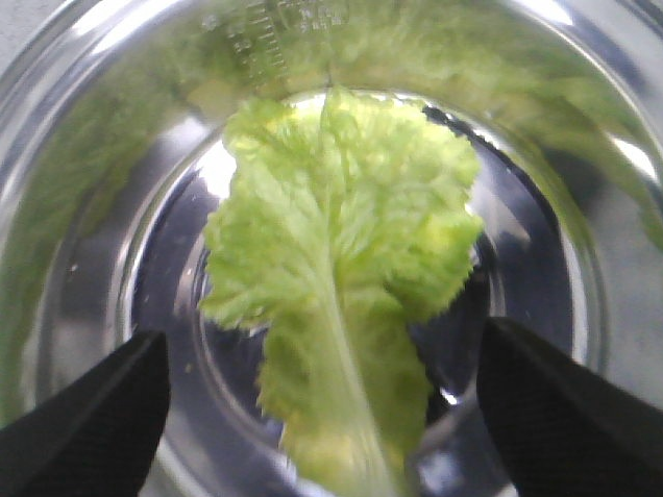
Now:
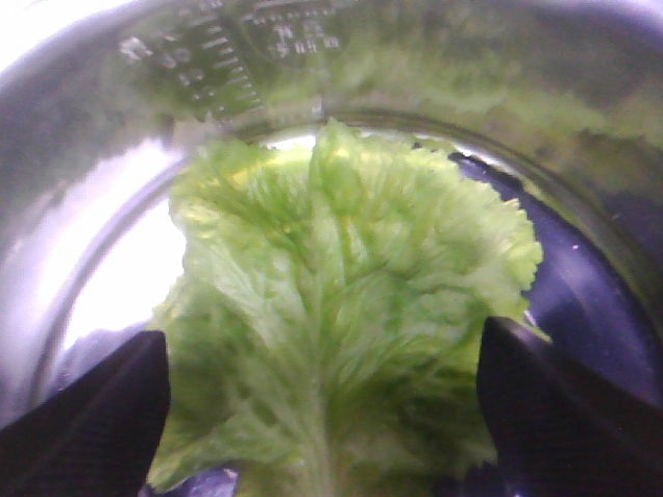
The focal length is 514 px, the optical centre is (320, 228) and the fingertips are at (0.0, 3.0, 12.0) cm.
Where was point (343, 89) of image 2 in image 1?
[344, 61]
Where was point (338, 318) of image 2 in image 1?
[341, 211]
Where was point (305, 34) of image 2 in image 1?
[319, 15]
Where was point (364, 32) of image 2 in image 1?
[360, 16]
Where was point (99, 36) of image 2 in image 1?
[189, 11]
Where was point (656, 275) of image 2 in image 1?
[565, 188]
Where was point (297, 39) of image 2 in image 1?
[314, 18]
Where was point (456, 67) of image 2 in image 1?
[430, 47]
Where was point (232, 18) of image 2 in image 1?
[274, 2]
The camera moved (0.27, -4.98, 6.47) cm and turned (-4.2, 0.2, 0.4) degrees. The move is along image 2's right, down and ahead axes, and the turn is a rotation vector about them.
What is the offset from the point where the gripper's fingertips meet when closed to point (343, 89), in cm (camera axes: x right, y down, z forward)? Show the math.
In image 1: (344, 61)
Lens distortion: small
Without the rotation = (344, 61) rotated by (4.2, -0.2, -0.4) degrees = (341, 18)
Disparity in y = 18 - 89 = -71 px
Pixels from centre = 18 - 228 = -210 px
Depth = (focal length × move down - pixels from centre × move ahead) / disparity = (514 × (-4.98) - (-210) × 6.47) / (-71) = (-2559.72 - (-1358.7)) / (-71) = -1201.02 / (-71) = 16.9 cm
Right of the camera = (x - centre x) × depth / focal length = (343 - 320) × 16.9 / 514 = 0.8 cm
Down from the camera = (y - centre y) × depth / focal length = (89 - 228) × 16.9 / 514 = -4.6 cm
From the fingertips = (right, down, depth) - fingertips = (0.8, -4.6, 16.9) - (0.0, 3.0, 12.0) = (0.8, -7.6, 4.9) cm
Between the fingers? no
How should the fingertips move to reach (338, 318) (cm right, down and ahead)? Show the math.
In image 1: (341, 211)
Lens distortion: small
Without the rotation = (341, 211) rotated by (4.2, -0.2, -0.4) degrees = (339, 173)
Disparity in y = 173 - 318 = -145 px
Pixels from centre = 173 - 228 = -55 px
Depth = (focal length × move down - pixels from centre × move ahead) / disparity = (514 × (-4.98) - (-55) × 6.47) / (-145) = (-2559.72 - (-355.85)) / (-145) = -2203.87 / (-145) = 15.2 cm
Right of the camera = (x - centre x) × depth / focal length = (338 - 320) × 15.2 / 514 = 0.5 cm
Down from the camera = (y - centre y) × depth / focal length = (318 - 228) × 15.2 / 514 = 2.7 cm
From the fingertips = (right, down, depth) - fingertips = (0.5, 2.7, 15.2) - (0.0, 3.0, 12.0) = (0.5, -0.3, 3.2) cm
Between the fingers? no
